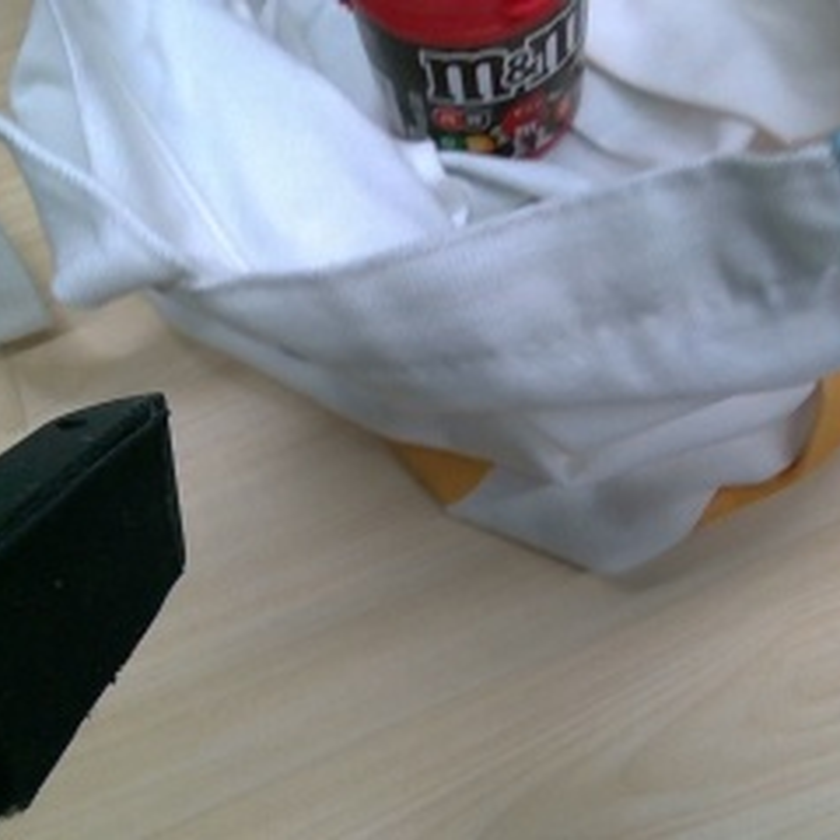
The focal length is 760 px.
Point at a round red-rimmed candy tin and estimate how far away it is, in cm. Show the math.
Pixel: (474, 61)
Endpoints: (379, 78), (579, 78)
Apparent size = 579 - 379 = 200 px
Real size ~ 5.5 cm
Distance = focal length * real size / apparent size = 760 * 5.5 / 200 = 20.9 cm
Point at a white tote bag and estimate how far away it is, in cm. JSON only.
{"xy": [614, 320], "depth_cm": 13.1}
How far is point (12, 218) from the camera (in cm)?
24.8
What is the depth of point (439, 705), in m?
0.199
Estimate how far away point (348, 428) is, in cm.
22.3
